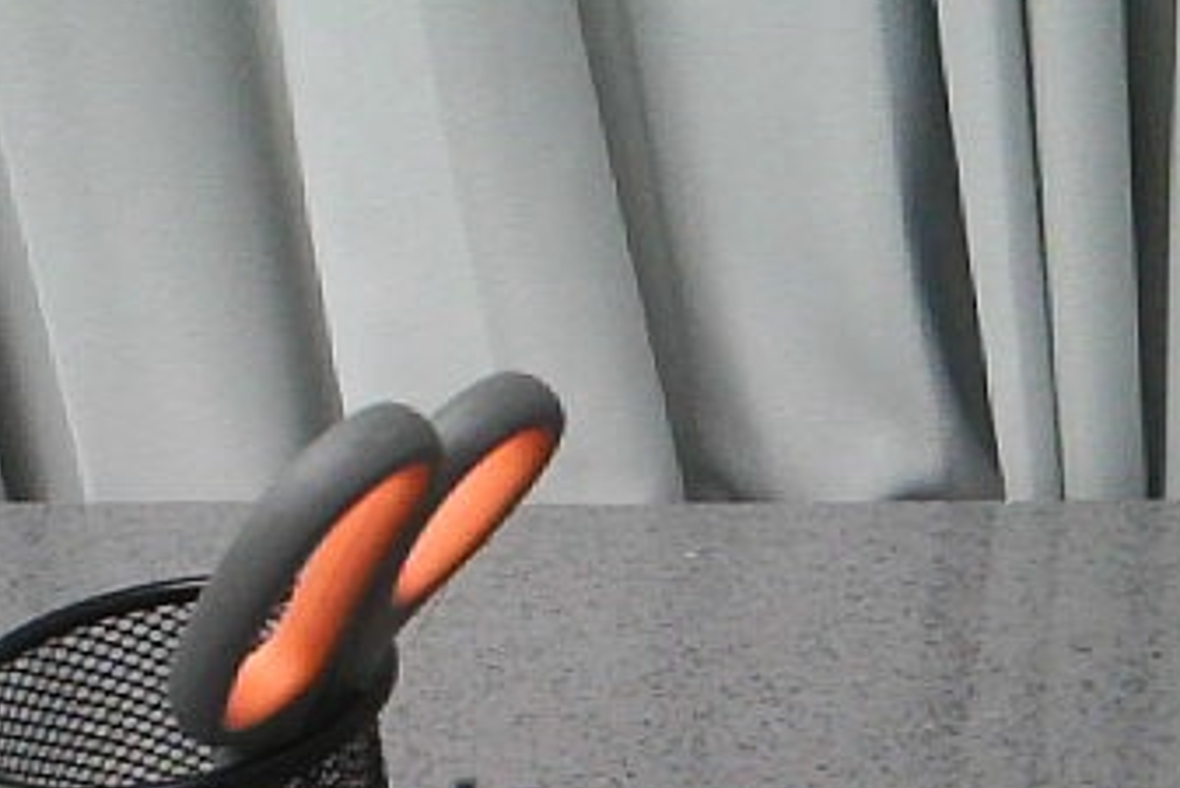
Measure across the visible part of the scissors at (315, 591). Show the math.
Actual size ≈ 7.5 cm
Endpoints: (199, 736), (490, 376)
Size in pixels = √((490 − 199)² + (736 − 376)²) = 463 px
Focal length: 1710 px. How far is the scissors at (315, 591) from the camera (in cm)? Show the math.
Depth = focal length × actual size / size in pixels = 1710 × 7.5 / 463 = 27.7 cm
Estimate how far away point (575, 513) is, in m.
0.632
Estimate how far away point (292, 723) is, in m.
0.297
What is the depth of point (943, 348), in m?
0.631
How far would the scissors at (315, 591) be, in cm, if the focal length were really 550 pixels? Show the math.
Depth = focal length × actual size / size in pixels = 550 × 7.5 / 463 = 8.9 cm
